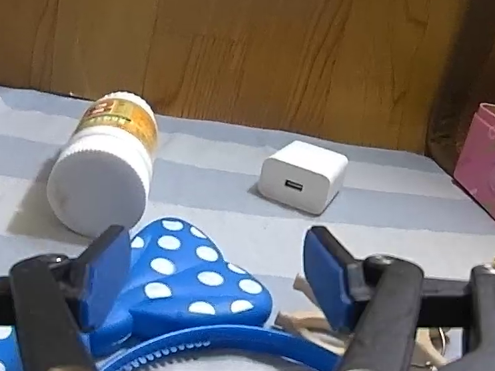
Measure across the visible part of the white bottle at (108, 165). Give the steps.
Real span ≈ 4.6 cm
Edge pixels: (66, 144), (150, 186)
Apparent span = √((150 - 66)² + (186 - 144)²) = 94 px
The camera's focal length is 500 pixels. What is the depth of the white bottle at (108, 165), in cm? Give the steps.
Distance = focal length × real span / apparent span = 500 × 4.6 / 94 = 24.5 cm
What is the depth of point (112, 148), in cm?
23.4
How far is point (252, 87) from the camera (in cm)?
46.6
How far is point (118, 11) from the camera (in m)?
0.421
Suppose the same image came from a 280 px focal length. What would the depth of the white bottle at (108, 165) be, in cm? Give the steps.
Distance = focal length × real span / apparent span = 280 × 4.6 / 94 = 13.7 cm
